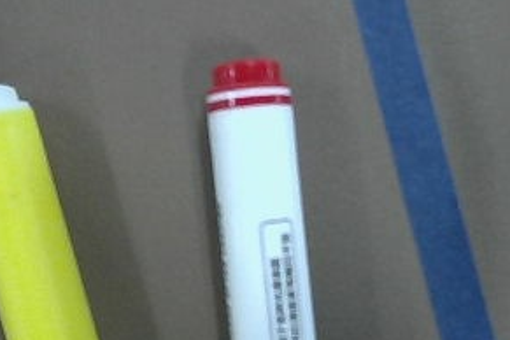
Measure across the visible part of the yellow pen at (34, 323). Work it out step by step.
Actual size: about 1.5 cm
Opposite edges: (5, 332), (88, 309)
Apparent size = sqrt((88 - 5)^2 + (332 - 309)^2) = 86 px
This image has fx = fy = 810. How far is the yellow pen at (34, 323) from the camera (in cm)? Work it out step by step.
Depth = focal length * actual size / apparent size = 810 * 1.5 / 86 = 14.1 cm
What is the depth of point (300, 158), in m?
0.16
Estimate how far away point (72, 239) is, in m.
0.16
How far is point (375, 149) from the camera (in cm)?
15.6
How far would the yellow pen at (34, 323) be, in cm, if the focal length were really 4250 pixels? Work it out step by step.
Depth = focal length * actual size / apparent size = 4250 * 1.5 / 86 = 74.1 cm
